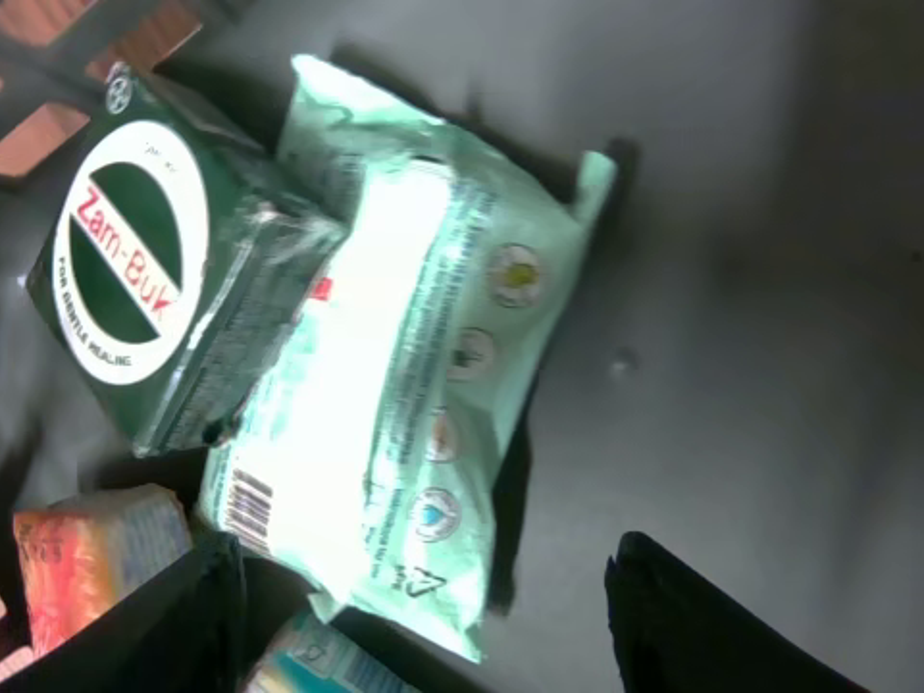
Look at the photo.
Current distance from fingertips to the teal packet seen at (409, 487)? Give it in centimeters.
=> The teal packet seen at (409, 487) is located 4.1 centimeters from the end effector's fingertips.
